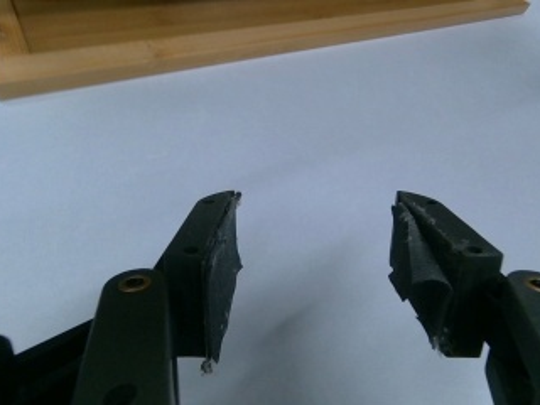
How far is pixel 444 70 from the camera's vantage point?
0.272m

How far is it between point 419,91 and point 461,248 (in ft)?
0.674

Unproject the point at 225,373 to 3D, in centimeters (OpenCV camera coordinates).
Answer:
(-1.5, 5.7, 12.2)

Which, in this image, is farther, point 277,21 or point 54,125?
point 277,21

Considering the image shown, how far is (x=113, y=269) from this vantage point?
5.45 inches

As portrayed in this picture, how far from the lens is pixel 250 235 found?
156 mm

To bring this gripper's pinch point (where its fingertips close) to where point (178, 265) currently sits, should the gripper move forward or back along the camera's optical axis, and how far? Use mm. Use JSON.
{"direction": "back", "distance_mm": 40}

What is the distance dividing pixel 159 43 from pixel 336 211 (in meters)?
0.143

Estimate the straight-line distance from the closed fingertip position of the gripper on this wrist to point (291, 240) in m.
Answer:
0.046

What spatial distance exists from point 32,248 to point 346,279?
0.397 ft

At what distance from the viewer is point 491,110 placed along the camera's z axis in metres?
0.249

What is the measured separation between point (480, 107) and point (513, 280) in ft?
0.734

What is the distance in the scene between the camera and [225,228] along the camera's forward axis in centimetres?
8.9

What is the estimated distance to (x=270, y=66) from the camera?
0.235m

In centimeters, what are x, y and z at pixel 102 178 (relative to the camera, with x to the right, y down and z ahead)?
(-7.3, -1.1, 16.2)

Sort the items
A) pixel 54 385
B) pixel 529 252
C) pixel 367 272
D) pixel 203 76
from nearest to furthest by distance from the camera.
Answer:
pixel 54 385 → pixel 367 272 → pixel 529 252 → pixel 203 76

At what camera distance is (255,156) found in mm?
185

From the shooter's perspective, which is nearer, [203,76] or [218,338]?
[218,338]

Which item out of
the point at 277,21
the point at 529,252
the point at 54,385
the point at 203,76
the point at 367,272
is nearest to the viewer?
the point at 54,385

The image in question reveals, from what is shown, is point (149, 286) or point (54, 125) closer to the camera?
point (149, 286)

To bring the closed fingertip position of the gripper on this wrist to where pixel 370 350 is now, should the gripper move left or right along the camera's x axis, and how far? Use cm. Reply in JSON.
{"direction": "right", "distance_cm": 2.3}

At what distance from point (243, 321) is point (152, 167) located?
82 mm

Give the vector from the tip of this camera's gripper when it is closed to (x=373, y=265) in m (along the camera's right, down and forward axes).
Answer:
(0.031, 0.020, 0.044)

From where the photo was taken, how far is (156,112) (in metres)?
0.193

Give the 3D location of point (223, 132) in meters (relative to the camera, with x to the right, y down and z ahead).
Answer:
(-0.024, -0.036, 0.191)

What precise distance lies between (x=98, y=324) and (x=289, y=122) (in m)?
0.163

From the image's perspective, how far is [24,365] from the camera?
0.062m
